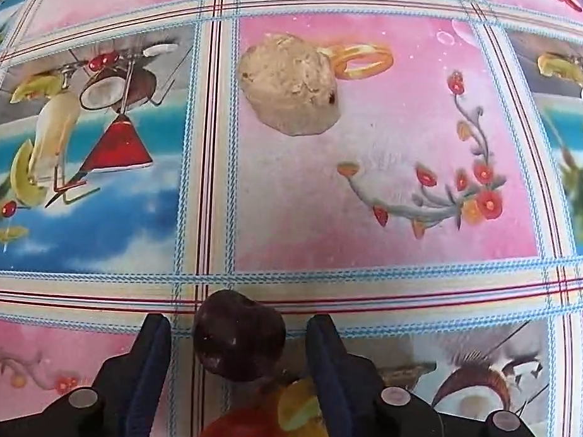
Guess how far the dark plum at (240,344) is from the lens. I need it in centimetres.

10.9 cm

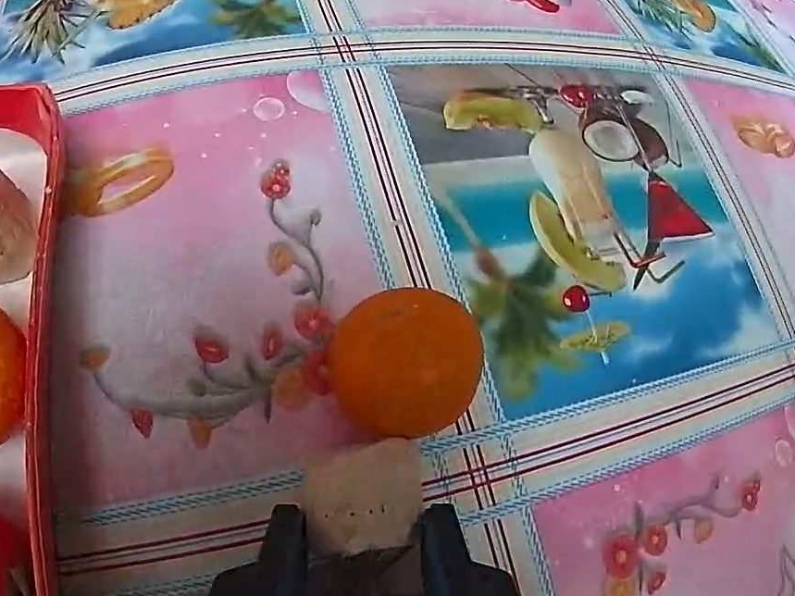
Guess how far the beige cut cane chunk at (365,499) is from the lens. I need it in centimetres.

11.7 cm

